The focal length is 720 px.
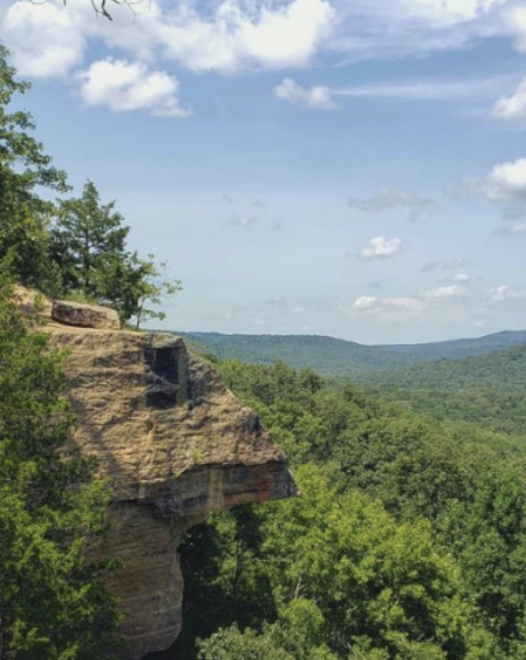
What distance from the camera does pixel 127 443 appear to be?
14.3 metres

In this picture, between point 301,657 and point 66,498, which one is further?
point 301,657

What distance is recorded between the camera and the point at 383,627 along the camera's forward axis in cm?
2284

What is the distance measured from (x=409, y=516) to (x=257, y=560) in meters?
18.2

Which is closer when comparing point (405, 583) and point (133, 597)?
point (133, 597)

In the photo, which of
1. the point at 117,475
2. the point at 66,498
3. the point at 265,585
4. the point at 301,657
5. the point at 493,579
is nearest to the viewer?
the point at 66,498

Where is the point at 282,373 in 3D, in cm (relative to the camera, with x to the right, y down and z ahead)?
(158, 405, 6433)

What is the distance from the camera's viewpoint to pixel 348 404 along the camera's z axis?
61.7 m

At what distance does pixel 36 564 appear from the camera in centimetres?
911

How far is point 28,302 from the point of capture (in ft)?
45.2

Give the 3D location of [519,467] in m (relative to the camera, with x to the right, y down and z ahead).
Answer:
(19.88, 10.83, 56.86)

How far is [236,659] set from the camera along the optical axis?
46.7ft

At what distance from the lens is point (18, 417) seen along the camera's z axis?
371 inches

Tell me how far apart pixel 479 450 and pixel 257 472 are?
4844 centimetres

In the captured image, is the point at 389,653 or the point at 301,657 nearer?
the point at 301,657

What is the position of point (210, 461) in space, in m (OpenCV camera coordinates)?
(-1.18, 2.94, 15.74)

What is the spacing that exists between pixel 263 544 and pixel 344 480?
66.6 feet

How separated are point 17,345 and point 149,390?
5.28 metres

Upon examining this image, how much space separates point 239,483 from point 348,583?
8.54m

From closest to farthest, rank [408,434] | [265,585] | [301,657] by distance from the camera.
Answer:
[301,657] < [265,585] < [408,434]

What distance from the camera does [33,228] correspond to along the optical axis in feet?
53.5

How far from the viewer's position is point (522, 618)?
27742 mm

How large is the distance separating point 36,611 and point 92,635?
1388 millimetres
